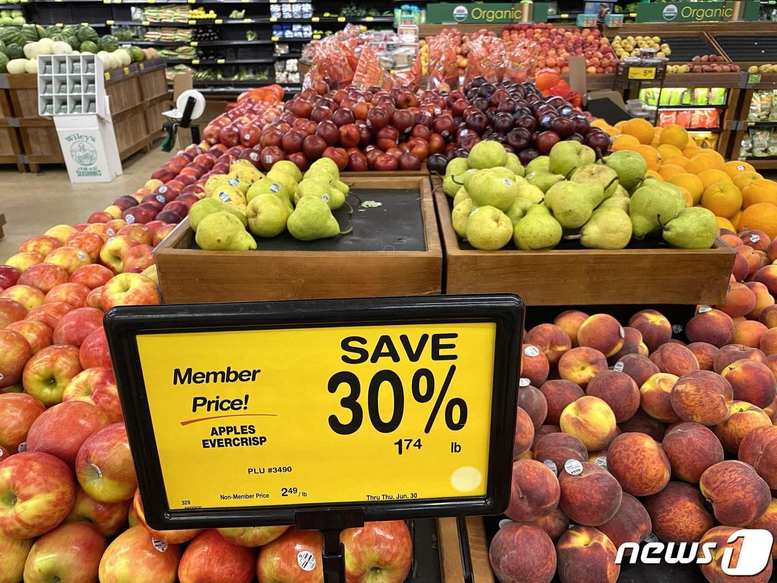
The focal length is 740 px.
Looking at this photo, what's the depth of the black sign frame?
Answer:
55.4 cm
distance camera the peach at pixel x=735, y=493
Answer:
71.2 cm
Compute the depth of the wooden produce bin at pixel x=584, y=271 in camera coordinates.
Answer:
99.0 cm
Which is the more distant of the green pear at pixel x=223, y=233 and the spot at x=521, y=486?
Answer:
the green pear at pixel x=223, y=233
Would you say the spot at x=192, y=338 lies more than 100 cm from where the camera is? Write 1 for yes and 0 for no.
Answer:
0
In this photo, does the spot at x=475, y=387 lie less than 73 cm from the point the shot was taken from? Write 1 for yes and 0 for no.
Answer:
1
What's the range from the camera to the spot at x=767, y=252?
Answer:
118.7 cm
